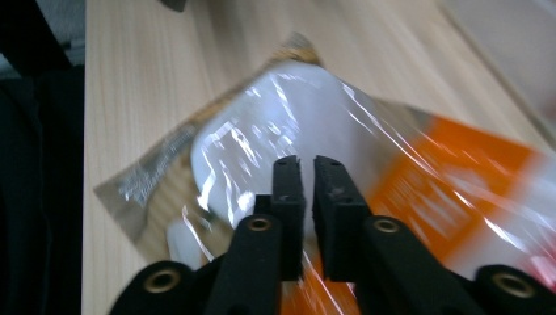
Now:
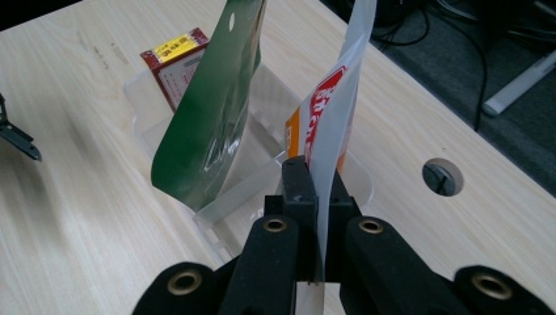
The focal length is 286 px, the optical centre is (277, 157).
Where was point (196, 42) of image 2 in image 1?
out of view
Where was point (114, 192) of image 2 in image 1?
[363, 46]
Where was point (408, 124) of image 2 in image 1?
out of view
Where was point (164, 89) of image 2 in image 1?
out of view
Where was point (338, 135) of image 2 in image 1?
moved
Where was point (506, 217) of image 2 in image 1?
out of view
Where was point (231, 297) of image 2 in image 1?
on the gripper
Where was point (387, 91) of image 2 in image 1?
out of view
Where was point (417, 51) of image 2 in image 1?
out of view
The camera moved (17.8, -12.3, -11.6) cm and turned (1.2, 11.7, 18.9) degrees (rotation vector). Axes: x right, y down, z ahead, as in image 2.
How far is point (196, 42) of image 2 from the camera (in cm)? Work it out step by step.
Same point in image 1: out of view, so can't triangulate
Depth by eye ≈ 25.5 cm
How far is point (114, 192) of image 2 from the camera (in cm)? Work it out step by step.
Same point in image 1: (363, 46)
Lens distortion: small
Corrected for the turn = (363, 46) rotated by (-1.2, -11.7, -18.9) degrees = (265, 44)
Parallax in x = 265 − 114 = 151 px
Pixels from centre = 265 − 277 = -12 px
Depth = (focal length × move right − pixels from centre × move ahead) ÷ parallax = (286 × 17.8 − (-12) × (-11.6)) ÷ 151 = (5090.8 − 139.2) ÷ 151 = 4951.6 ÷ 151 = 32.8 cm
